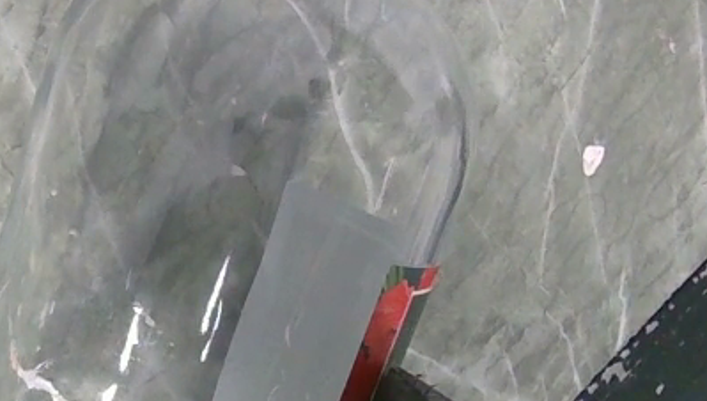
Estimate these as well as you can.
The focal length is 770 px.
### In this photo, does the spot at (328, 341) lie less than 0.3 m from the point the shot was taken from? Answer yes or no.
Yes

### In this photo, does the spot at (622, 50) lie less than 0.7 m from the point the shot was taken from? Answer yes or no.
Yes

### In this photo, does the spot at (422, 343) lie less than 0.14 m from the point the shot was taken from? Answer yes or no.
No

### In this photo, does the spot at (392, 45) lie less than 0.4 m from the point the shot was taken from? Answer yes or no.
Yes

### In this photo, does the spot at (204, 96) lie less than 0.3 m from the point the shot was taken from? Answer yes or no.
Yes

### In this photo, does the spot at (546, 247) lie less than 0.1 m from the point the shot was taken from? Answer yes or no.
No

